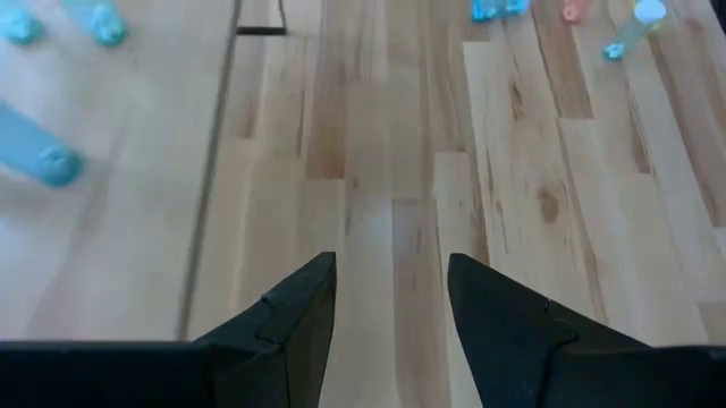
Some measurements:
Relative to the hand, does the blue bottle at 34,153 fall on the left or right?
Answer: Left for the blue bottle at 34,153.
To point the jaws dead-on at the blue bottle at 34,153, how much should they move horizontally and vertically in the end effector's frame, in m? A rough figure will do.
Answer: Move 0.17 m left and 0.02 m up.
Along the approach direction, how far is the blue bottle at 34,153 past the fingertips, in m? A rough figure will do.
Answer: Approx. 0.07 m.
